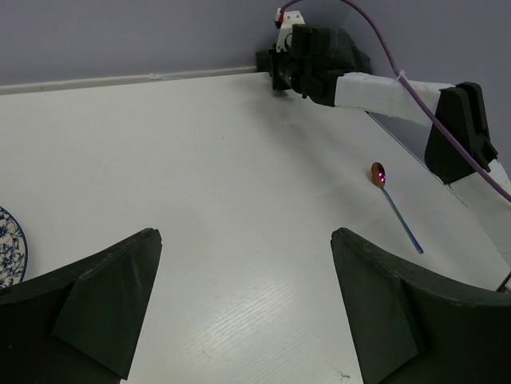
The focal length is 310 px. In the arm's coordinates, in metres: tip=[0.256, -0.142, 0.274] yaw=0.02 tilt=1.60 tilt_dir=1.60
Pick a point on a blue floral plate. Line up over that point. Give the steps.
Blue floral plate: pixel (13, 242)
Where the gripper would land: (182, 363)
Offset right in the picture ≈ -0.211 m
Offset up in the picture ≈ 0.106 m
Picture right, in the arm's axes = (cos(yaw), sin(yaw)) = (cos(0.02), sin(0.02)) = (1.000, 0.020)
Picture up, in the arm's axes = (-sin(yaw), cos(yaw)) = (-0.020, 1.000)
Move = offset right * picture right + offset up * picture up = -0.211 * (1.000, 0.020) + 0.106 * (-0.020, 1.000) = (-0.213, 0.102) m
Goal = tip + move = (0.256, -0.142) + (-0.213, 0.102) = (0.043, -0.040) m
Length of the move = sqrt((-0.213)^2 + 0.102^2) = 0.236 m
Lined up before the move (within 0.02 m)? 0.236 >= 0.02, so no
